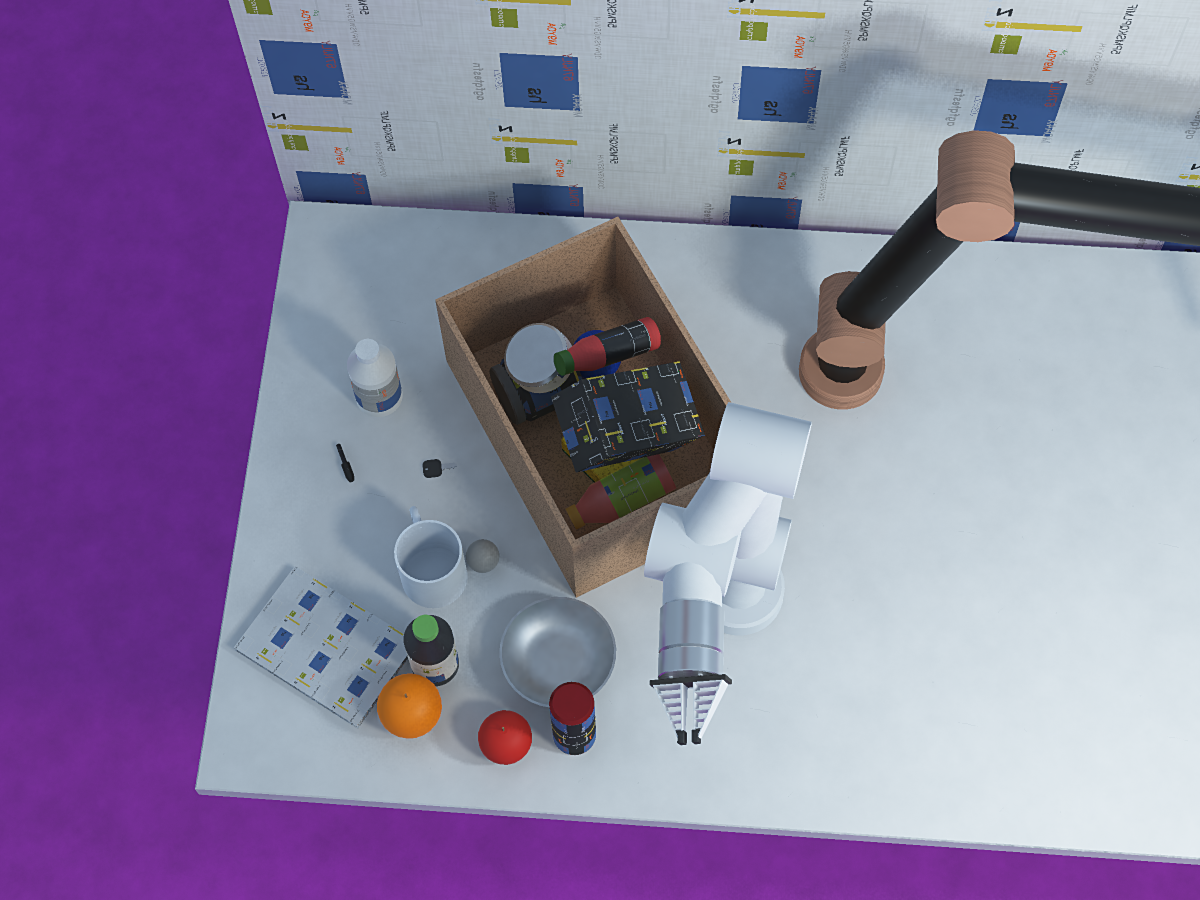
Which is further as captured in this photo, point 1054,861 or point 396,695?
point 1054,861

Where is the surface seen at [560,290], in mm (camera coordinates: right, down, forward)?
(-52, -211, 2644)

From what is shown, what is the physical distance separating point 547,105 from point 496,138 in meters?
0.109

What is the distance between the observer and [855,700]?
2.472 m

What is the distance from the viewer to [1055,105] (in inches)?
97.35

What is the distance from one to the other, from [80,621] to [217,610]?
0.727 feet

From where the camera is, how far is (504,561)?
2555 millimetres

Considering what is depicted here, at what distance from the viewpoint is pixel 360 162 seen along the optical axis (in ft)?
8.896

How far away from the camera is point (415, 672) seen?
2464 mm

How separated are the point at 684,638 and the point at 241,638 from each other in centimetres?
62.6

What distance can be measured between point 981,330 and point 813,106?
40.2 cm

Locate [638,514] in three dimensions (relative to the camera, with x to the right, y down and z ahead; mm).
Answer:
(46, 77, 2395)

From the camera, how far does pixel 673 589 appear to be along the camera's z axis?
2.224 metres

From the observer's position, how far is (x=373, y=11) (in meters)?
2.402

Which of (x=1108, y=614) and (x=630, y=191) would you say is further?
(x=630, y=191)

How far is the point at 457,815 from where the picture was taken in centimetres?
310.0

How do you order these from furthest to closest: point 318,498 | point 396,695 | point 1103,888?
1. point 1103,888
2. point 318,498
3. point 396,695
